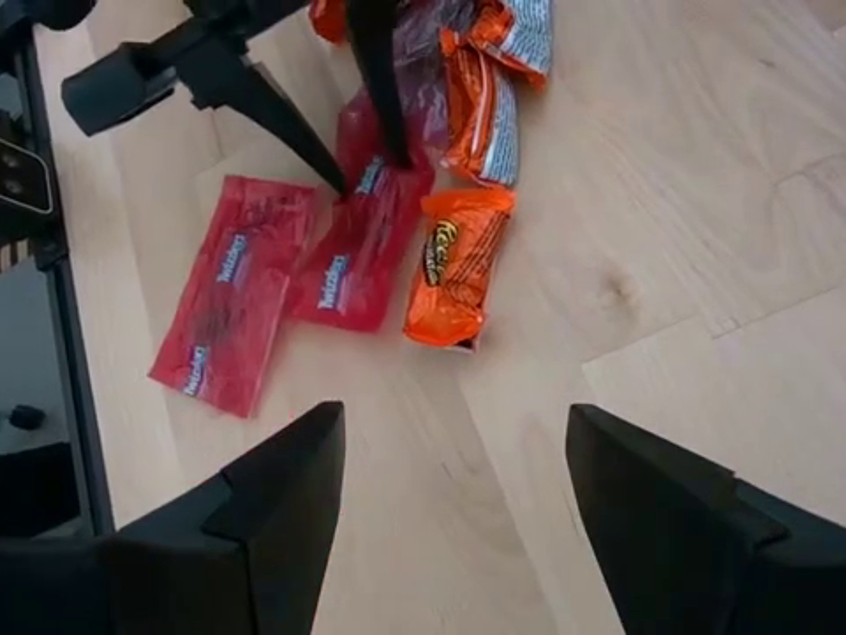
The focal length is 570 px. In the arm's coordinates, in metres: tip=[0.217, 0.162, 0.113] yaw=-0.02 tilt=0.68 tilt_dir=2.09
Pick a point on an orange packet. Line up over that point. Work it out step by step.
Orange packet: pixel (466, 212)
Spot straight below the gripper: (553, 432)
Offset right in the picture: about -0.028 m
Offset up in the picture: about 0.088 m
Picture right, in the arm's axes = (cos(yaw), sin(yaw)) = (cos(-0.02), sin(-0.02)) = (1.000, -0.020)
Picture up, in the arm's axes = (-sin(yaw), cos(yaw)) = (0.020, 1.000)
Move = offset right * picture right + offset up * picture up = -0.028 * (1.000, -0.020) + 0.088 * (0.020, 1.000) = (-0.026, 0.089) m
New position = tip + move = (0.217, 0.162) + (-0.026, 0.089) = (0.191, 0.251) m
Distance to move = sqrt((-0.026)^2 + 0.089^2) = 0.093 m
Lined up before moving (within 0.02 m)? 0.093 >= 0.02, so no
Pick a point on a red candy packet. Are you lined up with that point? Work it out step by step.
Red candy packet: pixel (215, 350)
Spot straight below the gripper: (553, 432)
Offset right in the picture: about -0.156 m
Offset up in the picture: about 0.040 m
Picture right, in the arm's axes = (cos(yaw), sin(yaw)) = (cos(-0.02), sin(-0.02)) = (1.000, -0.020)
Picture up, in the arm's axes = (-sin(yaw), cos(yaw)) = (0.020, 1.000)
Move = offset right * picture right + offset up * picture up = -0.156 * (1.000, -0.020) + 0.040 * (0.020, 1.000) = (-0.155, 0.043) m
New position = tip + move = (0.217, 0.162) + (-0.155, 0.043) = (0.062, 0.205) m
Distance to move = sqrt((-0.155)^2 + 0.043^2) = 0.161 m
Lined up (within 0.02 m)? 0.161 >= 0.02, so no
